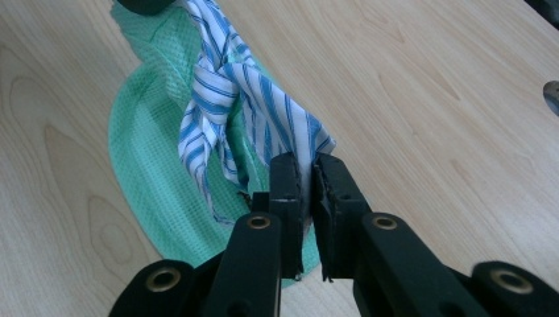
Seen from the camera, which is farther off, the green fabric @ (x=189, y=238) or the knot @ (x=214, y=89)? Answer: green fabric
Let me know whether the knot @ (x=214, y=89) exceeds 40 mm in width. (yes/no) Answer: no
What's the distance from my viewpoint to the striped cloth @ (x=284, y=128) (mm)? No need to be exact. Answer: 87
